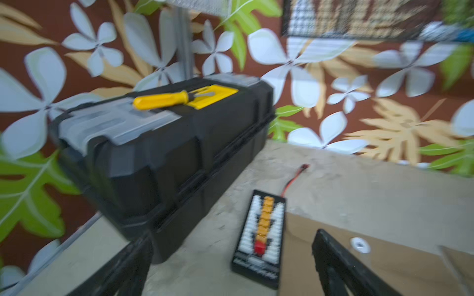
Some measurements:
In the gripper frame, what's the up/down move from the current aim to the yellow screwdriver @ (161, 98)?
Options: up: 4 cm | down: 4 cm
up: 4 cm
Determine if the end effector, advanced 20 cm along its pointing direction, would still be short of the yellow screwdriver @ (161, 98).
Options: Yes | No
No
if the hand moves 9 cm straight ahead, does it still fall short of the connector board @ (261, 230)
Options: No | Yes
Yes
From the wrist camera, does the yellow screwdriver @ (161, 98) show up left or right of the gripper?
Options: left | right
left
